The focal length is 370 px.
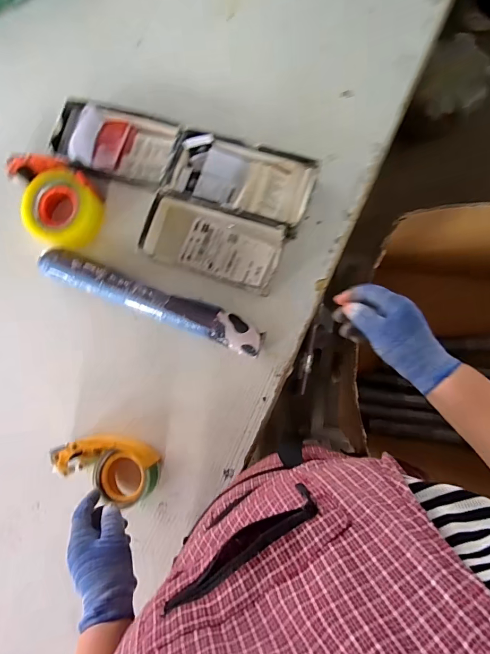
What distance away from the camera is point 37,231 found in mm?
602

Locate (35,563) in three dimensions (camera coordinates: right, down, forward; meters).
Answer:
(-0.336, 0.380, 0.592)

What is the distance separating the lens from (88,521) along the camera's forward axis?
0.470 metres

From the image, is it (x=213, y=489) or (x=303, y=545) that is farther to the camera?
(x=213, y=489)

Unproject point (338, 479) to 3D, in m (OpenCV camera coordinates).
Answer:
(0.074, 0.120, 0.290)

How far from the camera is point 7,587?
1.923ft

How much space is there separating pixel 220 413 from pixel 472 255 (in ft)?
4.010

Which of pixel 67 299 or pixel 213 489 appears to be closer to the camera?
pixel 213 489

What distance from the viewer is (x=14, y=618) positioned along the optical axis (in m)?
0.580

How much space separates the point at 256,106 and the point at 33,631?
918 mm

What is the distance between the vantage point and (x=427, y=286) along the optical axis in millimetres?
1522

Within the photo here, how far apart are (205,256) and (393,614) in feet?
1.665

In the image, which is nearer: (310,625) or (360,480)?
(310,625)

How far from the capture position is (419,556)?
0.212 metres

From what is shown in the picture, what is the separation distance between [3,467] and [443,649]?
2.214ft

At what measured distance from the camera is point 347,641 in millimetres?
194

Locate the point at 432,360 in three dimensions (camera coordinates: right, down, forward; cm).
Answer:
(20.4, 3.6, 40.6)

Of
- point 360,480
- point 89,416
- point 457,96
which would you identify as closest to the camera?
point 360,480

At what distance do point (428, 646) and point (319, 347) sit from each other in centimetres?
104.3

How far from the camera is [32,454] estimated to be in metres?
0.623

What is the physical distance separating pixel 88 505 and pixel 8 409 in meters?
0.268

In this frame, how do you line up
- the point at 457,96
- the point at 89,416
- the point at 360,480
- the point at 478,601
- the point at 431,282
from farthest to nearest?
1. the point at 431,282
2. the point at 457,96
3. the point at 89,416
4. the point at 360,480
5. the point at 478,601

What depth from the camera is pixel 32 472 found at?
0.613 m
